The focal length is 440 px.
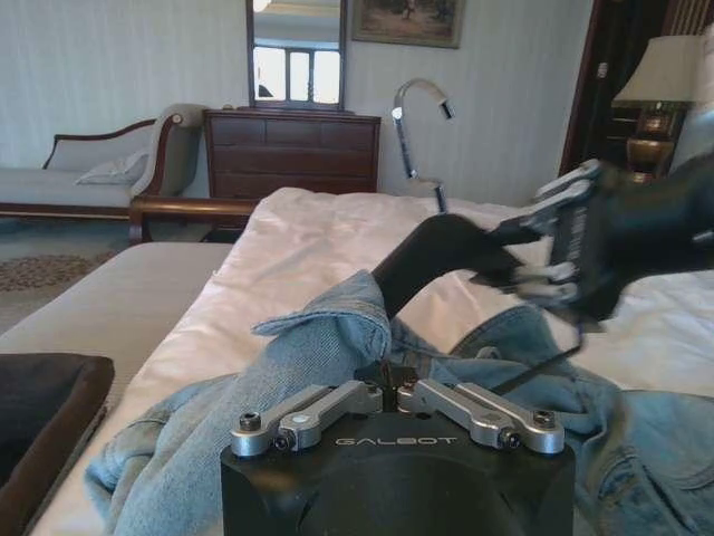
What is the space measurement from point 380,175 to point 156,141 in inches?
63.95

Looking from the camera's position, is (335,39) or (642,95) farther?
(335,39)

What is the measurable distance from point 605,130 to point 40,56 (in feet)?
13.226

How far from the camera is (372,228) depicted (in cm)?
113.0

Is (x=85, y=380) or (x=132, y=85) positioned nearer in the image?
(x=85, y=380)

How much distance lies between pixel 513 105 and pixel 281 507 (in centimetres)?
370.9

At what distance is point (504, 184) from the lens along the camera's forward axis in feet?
11.651

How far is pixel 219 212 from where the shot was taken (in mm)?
1585

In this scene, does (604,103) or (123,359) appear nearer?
(123,359)

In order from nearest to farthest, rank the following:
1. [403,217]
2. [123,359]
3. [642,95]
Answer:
1. [123,359]
2. [403,217]
3. [642,95]

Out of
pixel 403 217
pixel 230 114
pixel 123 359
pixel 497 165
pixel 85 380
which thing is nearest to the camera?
pixel 85 380

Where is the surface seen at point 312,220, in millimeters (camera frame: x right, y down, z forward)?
(-122, -139, 1169)

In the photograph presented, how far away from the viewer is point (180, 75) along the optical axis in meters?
3.093

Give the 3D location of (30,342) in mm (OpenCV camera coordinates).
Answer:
(-653, 138, 867)

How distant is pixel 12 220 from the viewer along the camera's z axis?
315.2cm

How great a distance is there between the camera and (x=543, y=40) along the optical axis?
322.2 cm

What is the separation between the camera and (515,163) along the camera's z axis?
350.2 centimetres

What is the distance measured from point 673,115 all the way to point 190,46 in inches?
117.67

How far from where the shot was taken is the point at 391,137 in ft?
11.063

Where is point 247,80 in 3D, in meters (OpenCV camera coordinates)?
(-0.795, -1.367, 3.118)

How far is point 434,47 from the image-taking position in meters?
3.179

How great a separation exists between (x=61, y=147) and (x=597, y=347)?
3.630m

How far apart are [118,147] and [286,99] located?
48.52 inches
